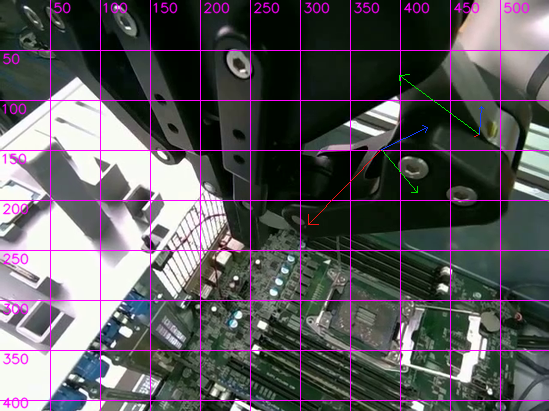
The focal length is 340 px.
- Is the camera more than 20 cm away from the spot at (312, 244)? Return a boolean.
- True
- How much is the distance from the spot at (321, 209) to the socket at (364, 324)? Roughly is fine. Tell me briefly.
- 26 cm or so.
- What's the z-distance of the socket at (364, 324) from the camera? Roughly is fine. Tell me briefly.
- Estimated at 33 cm.
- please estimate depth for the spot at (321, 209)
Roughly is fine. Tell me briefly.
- It's 10 cm away.
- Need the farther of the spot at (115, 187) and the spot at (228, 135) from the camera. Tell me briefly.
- I'd go with the spot at (115, 187).
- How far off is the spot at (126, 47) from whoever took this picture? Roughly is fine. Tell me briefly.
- 7 cm or so.
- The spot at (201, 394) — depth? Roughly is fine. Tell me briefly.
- Close to 29 cm.
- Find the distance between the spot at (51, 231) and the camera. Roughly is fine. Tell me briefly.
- 39 cm or so.
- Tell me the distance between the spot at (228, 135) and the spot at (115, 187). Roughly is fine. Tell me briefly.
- Close to 37 cm.
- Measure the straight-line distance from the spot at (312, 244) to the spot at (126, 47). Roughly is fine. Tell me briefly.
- Somewhere around 32 cm.
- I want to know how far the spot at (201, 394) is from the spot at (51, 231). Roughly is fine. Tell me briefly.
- 25 cm or so.
